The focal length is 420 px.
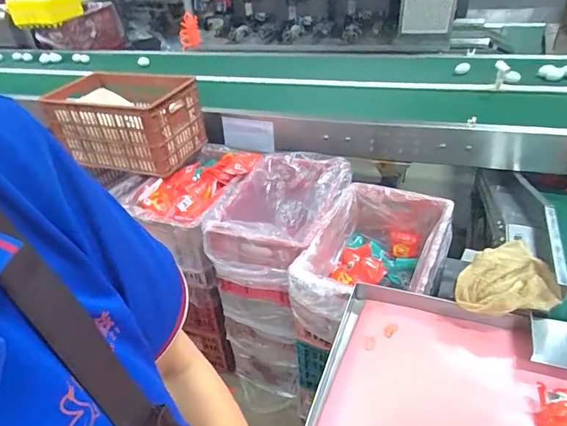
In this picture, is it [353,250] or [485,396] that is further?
[353,250]

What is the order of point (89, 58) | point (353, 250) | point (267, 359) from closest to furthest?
point (353, 250) < point (267, 359) < point (89, 58)

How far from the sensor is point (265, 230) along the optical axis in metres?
1.16

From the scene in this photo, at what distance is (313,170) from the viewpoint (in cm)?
148.2

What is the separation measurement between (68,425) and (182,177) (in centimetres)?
136.8

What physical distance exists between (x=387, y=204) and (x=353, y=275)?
255mm

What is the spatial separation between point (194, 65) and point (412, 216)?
193.5 cm

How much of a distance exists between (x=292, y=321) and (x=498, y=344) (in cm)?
63.5

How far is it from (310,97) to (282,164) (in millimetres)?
496

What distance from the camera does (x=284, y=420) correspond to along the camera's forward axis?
1469 millimetres

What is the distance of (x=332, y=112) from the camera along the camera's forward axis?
1.86 m

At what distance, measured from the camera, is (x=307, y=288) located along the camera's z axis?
1.00 meters

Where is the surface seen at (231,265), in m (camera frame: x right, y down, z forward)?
(-0.149, 0.151, 1.185)

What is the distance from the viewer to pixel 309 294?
1.00 metres

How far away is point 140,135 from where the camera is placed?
1.42m

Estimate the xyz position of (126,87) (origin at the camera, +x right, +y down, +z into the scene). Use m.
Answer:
(-0.596, -0.469, 1.631)

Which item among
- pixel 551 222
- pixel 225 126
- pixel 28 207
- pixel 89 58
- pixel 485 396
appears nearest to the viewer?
pixel 28 207

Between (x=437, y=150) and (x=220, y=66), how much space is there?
1674 millimetres

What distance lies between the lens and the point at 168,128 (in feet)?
4.79

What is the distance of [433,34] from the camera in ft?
8.19

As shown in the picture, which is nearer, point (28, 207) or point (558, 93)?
point (28, 207)

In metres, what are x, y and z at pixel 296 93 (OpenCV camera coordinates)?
(0.054, -0.524, 1.919)

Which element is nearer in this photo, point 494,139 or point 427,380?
point 427,380
